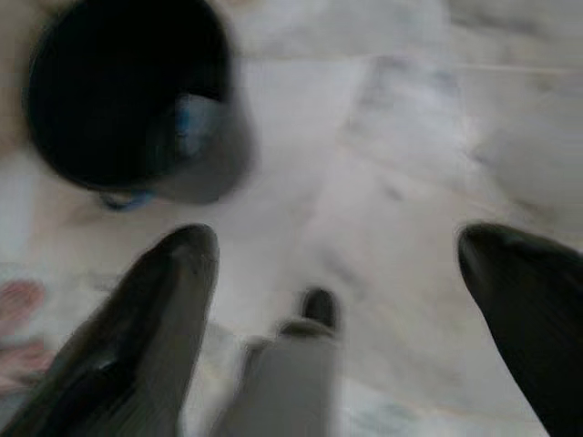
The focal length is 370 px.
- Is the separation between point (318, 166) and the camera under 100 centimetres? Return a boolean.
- True
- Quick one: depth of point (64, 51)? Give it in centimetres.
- That's 48.7 centimetres.
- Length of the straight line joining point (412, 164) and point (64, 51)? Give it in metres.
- The distance is about 0.588 metres.
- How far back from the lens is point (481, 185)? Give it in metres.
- 0.712 metres.
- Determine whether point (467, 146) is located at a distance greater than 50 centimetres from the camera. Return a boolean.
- True
